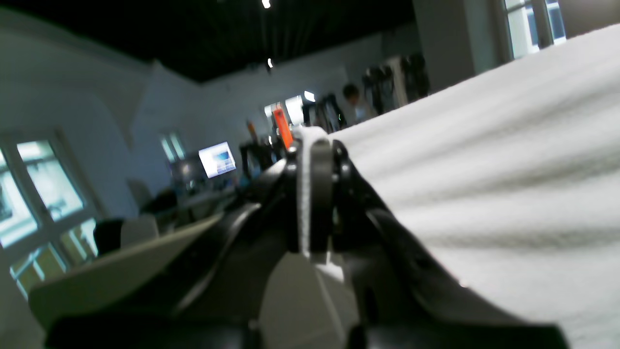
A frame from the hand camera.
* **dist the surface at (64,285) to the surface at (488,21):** 454.4 cm
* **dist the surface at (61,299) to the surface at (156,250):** 21.9 cm
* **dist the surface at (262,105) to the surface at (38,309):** 454.9 cm
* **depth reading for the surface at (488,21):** 337.1 cm
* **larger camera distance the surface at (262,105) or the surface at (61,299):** the surface at (262,105)
